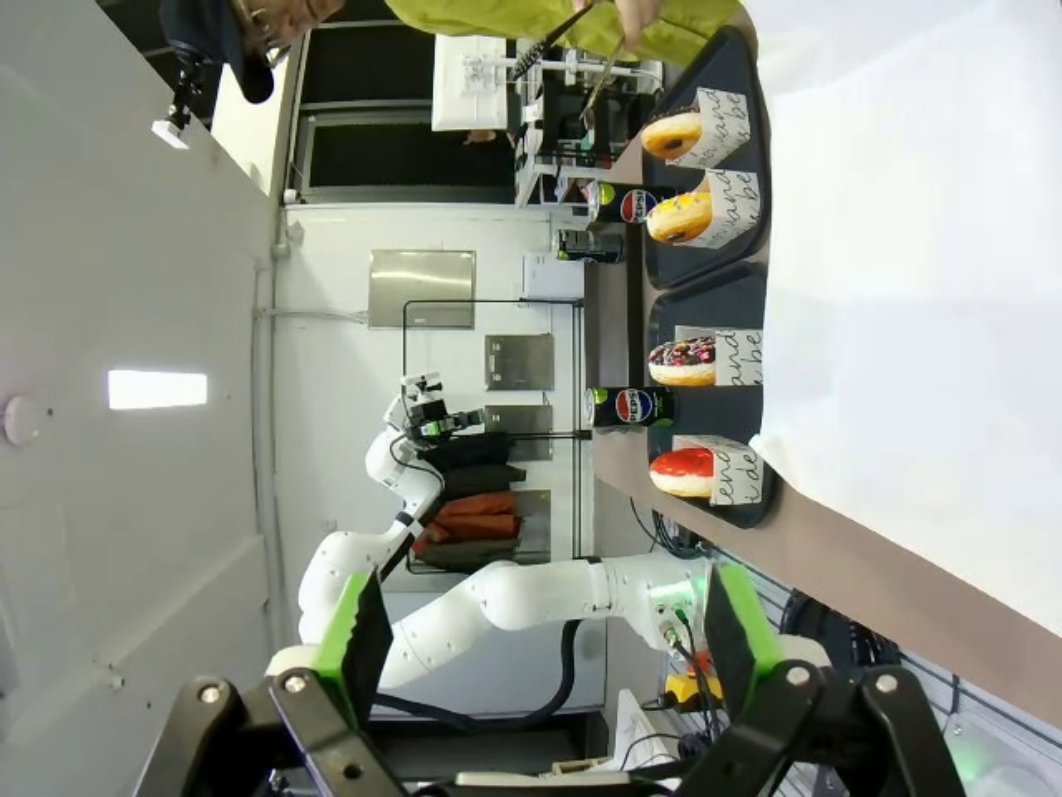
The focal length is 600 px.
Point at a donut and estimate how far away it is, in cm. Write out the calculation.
Pixel: (684, 364)
Edges: (682, 341), (682, 386)
Span in pixels = 386 − 341 = 45 px
True span ≈ 4.3 cm
Depth = focal length × true span / span in pixels = 600 × 4.3 / 45 = 57.3 cm
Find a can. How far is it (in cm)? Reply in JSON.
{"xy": [654, 402], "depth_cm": 73.9}
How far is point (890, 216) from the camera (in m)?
0.32
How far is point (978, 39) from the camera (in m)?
0.22
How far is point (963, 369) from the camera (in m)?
0.28
